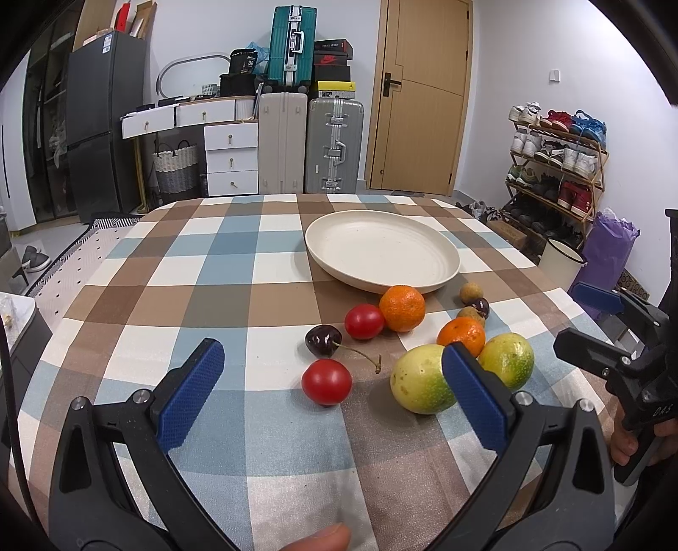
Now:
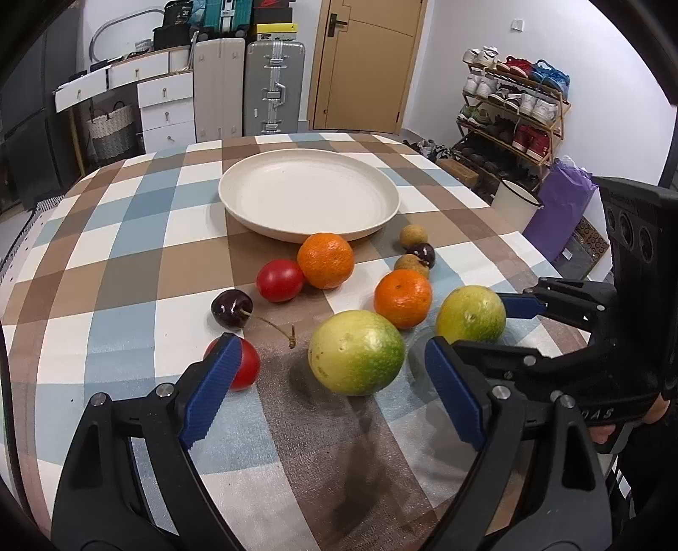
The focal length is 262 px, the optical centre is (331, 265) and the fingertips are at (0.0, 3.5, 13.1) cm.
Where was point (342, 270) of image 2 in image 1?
[416, 316]
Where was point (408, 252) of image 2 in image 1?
[467, 305]
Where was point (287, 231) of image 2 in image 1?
[369, 281]
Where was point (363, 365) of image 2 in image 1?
[438, 383]
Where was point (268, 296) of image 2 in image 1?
[354, 333]
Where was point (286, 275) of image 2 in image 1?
[370, 317]
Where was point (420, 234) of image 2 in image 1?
[477, 290]
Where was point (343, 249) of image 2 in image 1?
[418, 299]
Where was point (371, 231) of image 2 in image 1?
[436, 287]
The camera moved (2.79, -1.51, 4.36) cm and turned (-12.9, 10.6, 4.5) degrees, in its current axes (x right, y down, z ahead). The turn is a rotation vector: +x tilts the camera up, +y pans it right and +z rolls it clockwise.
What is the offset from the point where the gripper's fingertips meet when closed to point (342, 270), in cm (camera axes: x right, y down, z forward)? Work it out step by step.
In image 1: (416, 316)
Lens distortion: too large to triangulate
Depth ≈ 20.5 cm
Right of the camera = (x - centre x) × depth / focal length = (342 - 331) × 20.5 / 262 = 0.9 cm
Down from the camera = (y - centre y) × depth / focal length = (270 - 265) × 20.5 / 262 = 0.4 cm
From the fingertips = (right, down, depth) - fingertips = (0.9, 0.4, 20.5) - (0.0, 3.5, 13.1) = (0.9, -3.1, 7.4) cm
Is that point where the fingertips would close? no
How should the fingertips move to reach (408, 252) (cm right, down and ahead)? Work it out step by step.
In image 1: (467, 305)
Lens distortion: too large to triangulate
Depth ≈ 25.1 cm
Right of the camera ≈ 7.6 cm
Down from the camera ≈ -1.3 cm
From the fingertips = (right, down, depth) - fingertips = (7.6, -1.3, 25.1) - (0.0, 3.5, 13.1) = (7.6, -4.8, 12.0) cm
Is that point where the fingertips would close? no
